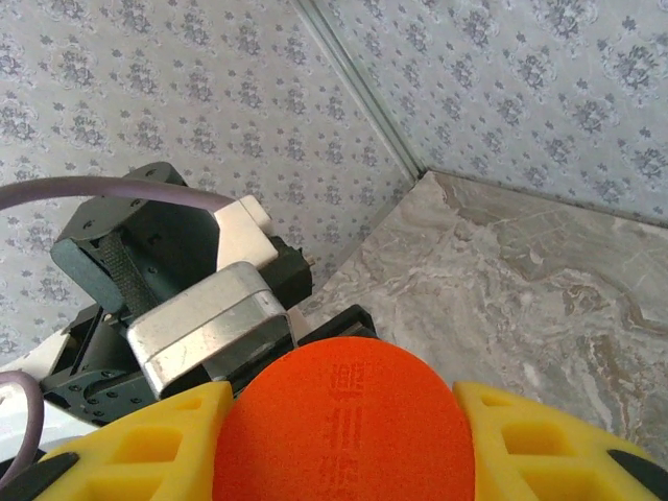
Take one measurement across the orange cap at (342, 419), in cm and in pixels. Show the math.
True span ≈ 4.7 cm
Opposite edges: (225, 419), (466, 419)
Span in pixels = 466 - 225 = 241 px
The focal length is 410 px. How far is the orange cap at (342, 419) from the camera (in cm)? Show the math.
Distance = focal length * true span / span in pixels = 410 * 4.7 / 241 = 8.0 cm
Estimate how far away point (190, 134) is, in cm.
69.3
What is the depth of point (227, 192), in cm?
75.5
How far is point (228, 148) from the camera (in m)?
0.732
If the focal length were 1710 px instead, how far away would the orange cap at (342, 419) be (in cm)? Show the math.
Distance = focal length * true span / span in pixels = 1710 * 4.7 / 241 = 33.3 cm
